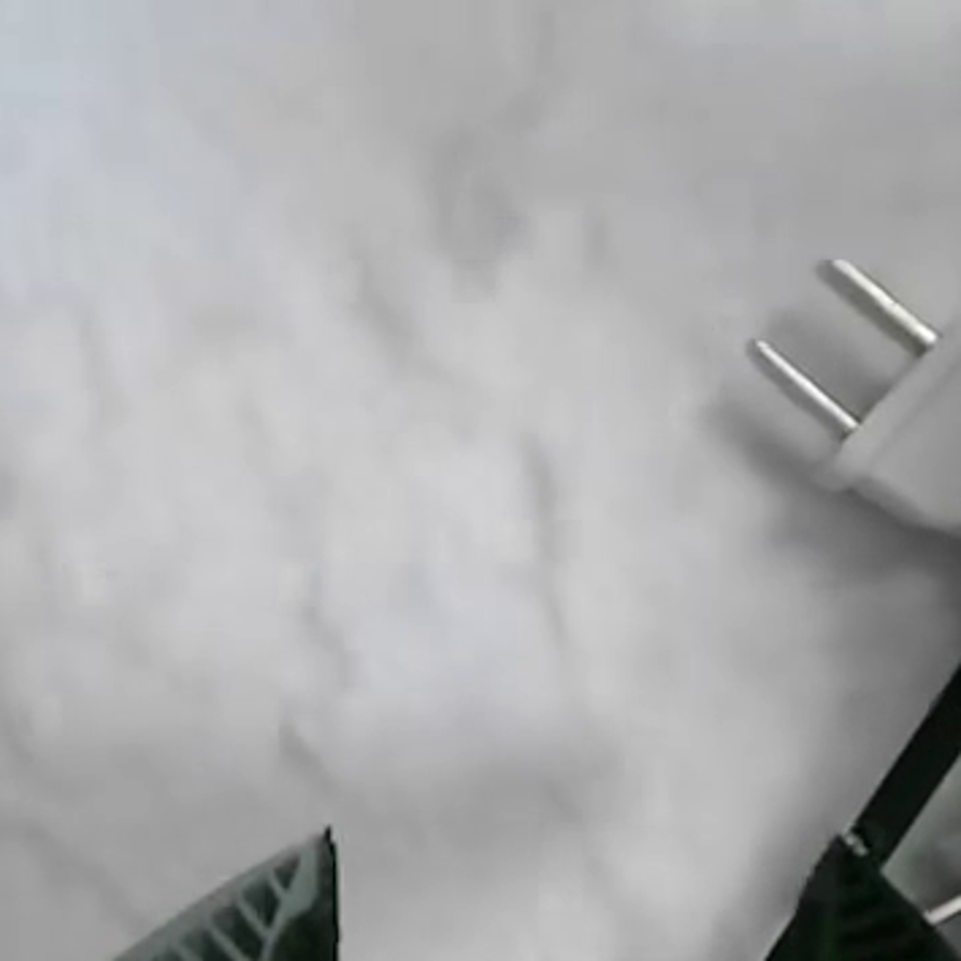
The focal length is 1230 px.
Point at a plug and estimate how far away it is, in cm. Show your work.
Position in the image: (954, 453)
Edge pixels: (870, 495), (956, 326)
Span in pixels = √((956 - 870)² + (495 - 326)²) = 190 px
Real span ≈ 1.8 cm
Depth = focal length · real span / span in pixels = 1230 · 1.8 / 190 = 11.7 cm
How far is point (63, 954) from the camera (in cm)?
14.8
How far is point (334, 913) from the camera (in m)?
0.121
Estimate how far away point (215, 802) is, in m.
0.144
